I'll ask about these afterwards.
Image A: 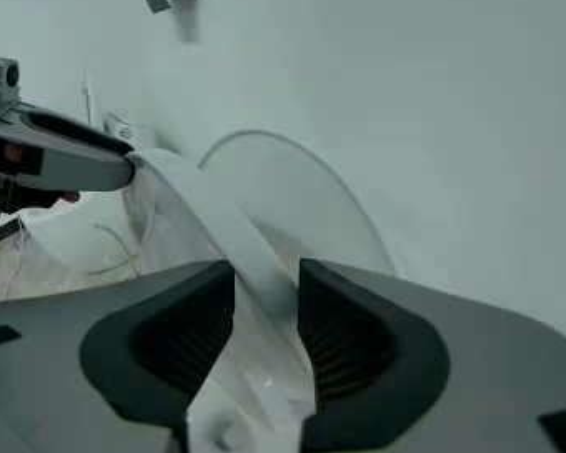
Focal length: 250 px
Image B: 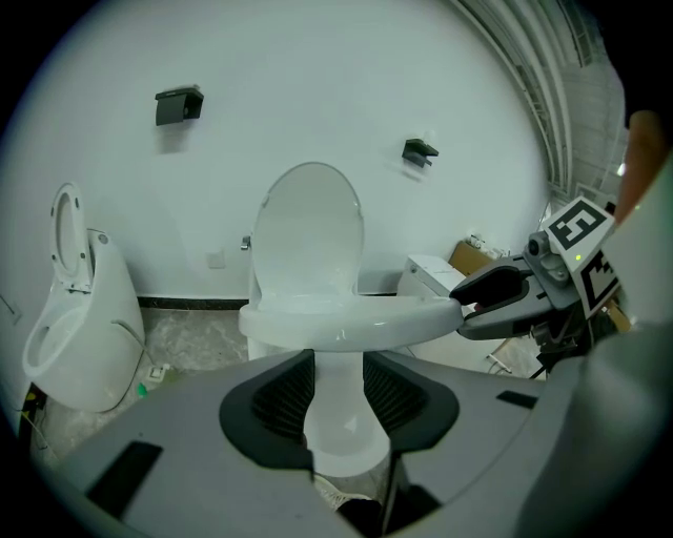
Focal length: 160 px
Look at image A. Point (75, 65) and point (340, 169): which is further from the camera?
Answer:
Point (75, 65).
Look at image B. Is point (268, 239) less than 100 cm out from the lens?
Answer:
Yes.
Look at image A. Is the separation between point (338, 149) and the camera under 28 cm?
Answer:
No.
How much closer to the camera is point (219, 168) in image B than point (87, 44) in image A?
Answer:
46.3 cm.
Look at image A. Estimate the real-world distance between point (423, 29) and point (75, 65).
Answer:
Approx. 172.7 cm.
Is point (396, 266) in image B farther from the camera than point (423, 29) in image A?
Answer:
Yes.
